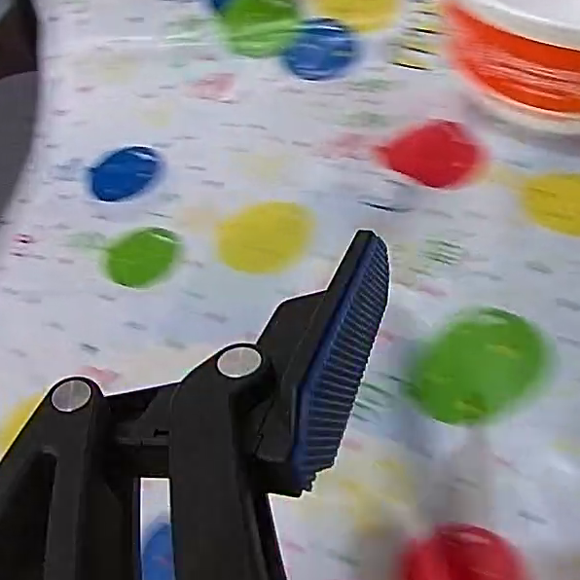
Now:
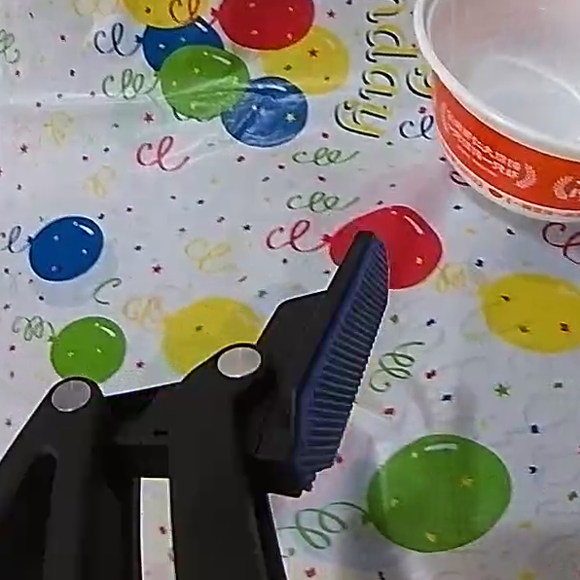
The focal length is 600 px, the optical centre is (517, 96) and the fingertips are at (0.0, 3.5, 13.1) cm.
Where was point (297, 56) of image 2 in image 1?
out of view
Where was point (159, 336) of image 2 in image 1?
[213, 239]
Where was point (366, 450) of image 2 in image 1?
[408, 327]
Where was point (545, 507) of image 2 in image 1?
out of view
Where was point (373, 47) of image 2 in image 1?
out of view
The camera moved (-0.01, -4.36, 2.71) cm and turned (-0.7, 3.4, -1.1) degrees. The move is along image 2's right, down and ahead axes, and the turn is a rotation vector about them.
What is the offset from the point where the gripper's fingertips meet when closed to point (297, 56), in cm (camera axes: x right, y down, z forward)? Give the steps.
Same point in image 1: out of view, so can't triangulate
Depth by eye ≈ 32.0 cm
Right of the camera ≈ -12.3 cm
Down from the camera ≈ -2.2 cm
Offset = (right, down, depth) − fingertips = (-12.3, -2.2, 32.0) − (0.0, 3.5, 13.1) = (-12.3, -5.7, 18.9) cm
Between the fingers? no
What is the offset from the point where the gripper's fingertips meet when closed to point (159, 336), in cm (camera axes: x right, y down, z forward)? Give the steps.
Same point in image 1: (213, 239)
Lens distortion: too large to triangulate
Depth by eye ≈ 21.0 cm
Right of the camera ≈ -15.4 cm
Down from the camera ≈ 10.3 cm
Offset = (right, down, depth) − fingertips = (-15.4, 10.3, 21.0) − (0.0, 3.5, 13.1) = (-15.4, 6.8, 7.9) cm
Between the fingers? no
